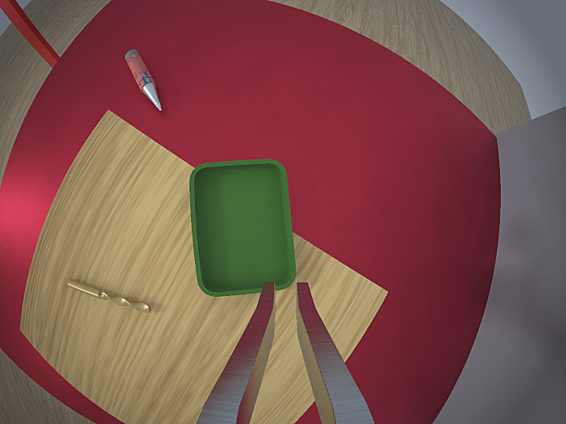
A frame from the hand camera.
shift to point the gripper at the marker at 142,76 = 16.1 centimetres to the left / 18.5 centimetres up
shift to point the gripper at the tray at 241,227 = 4.2 centimetres to the left / 1.8 centimetres up
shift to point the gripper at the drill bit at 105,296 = 18.4 centimetres to the left / 4.1 centimetres down
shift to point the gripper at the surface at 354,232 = 7.4 centimetres to the right / 0.4 centimetres up
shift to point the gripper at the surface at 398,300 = 14.0 centimetres to the right / 8.2 centimetres down
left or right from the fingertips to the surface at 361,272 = right
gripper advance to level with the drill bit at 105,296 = 2.2 centimetres
